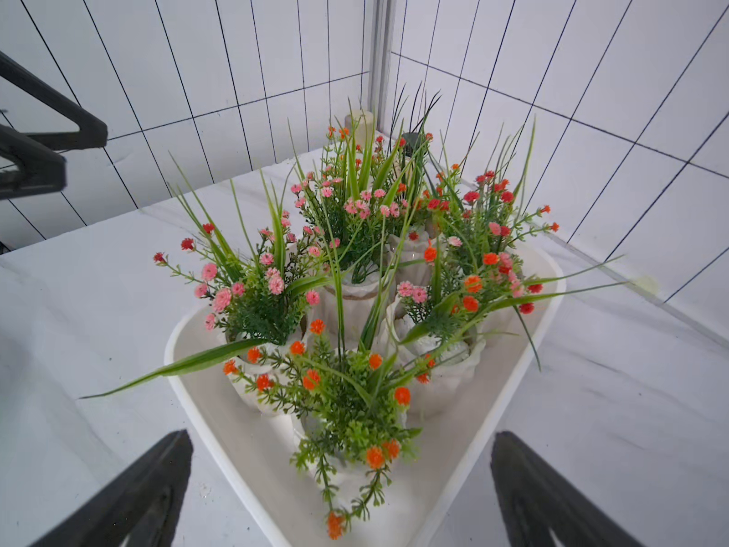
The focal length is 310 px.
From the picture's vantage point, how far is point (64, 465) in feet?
0.81

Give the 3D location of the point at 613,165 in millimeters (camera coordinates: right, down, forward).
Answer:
(314, -129, 417)

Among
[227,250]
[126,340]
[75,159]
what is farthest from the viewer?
[75,159]

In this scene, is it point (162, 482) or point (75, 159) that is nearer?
point (162, 482)

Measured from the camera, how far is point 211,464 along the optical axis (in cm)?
26.1

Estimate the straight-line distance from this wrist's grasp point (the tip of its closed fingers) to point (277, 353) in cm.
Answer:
15.3

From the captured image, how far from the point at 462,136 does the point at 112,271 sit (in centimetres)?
59.8

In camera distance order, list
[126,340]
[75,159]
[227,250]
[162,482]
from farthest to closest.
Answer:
[75,159] → [126,340] → [227,250] → [162,482]

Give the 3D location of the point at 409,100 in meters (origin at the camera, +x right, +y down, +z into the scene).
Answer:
(0.088, -0.330, 0.635)

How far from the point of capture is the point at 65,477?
243 millimetres

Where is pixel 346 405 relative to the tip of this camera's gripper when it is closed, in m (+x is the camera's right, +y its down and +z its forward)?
(-0.003, 0.016, 0.071)

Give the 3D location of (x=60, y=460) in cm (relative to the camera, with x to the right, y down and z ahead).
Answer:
(-27.2, 15.6, 25.1)

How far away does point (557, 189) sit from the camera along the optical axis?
1.574 feet

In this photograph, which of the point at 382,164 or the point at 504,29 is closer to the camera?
the point at 382,164

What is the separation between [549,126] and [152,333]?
1.907 ft

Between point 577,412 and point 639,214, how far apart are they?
0.26m

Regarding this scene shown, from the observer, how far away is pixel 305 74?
56.8cm

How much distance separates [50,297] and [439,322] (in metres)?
0.48

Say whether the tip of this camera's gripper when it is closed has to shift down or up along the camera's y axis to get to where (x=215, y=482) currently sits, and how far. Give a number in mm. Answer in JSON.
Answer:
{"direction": "down", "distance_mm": 116}

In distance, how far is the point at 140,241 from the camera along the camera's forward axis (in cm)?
43.5

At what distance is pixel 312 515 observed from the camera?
0.24 meters

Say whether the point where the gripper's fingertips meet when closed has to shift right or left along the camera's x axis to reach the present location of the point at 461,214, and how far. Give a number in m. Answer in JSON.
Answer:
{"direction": "right", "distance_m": 0.085}

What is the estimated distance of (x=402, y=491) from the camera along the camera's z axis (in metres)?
0.26

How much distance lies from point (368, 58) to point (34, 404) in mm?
719

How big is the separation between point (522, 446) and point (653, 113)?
45.0 cm

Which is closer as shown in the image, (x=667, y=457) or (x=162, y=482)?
(x=162, y=482)

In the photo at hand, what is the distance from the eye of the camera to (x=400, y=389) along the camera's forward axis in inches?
6.14
